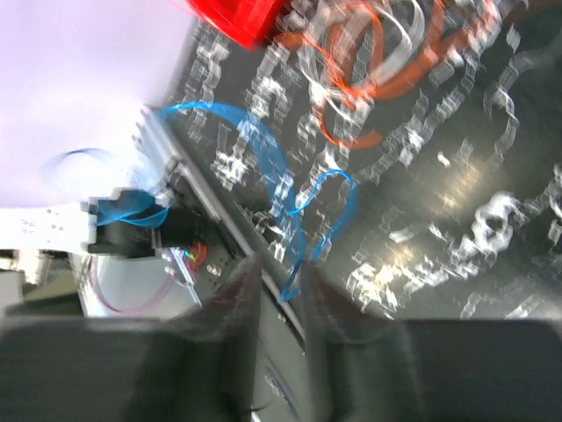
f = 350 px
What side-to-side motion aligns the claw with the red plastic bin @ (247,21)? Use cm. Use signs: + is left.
4.1
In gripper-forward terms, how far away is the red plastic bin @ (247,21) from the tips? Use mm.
354
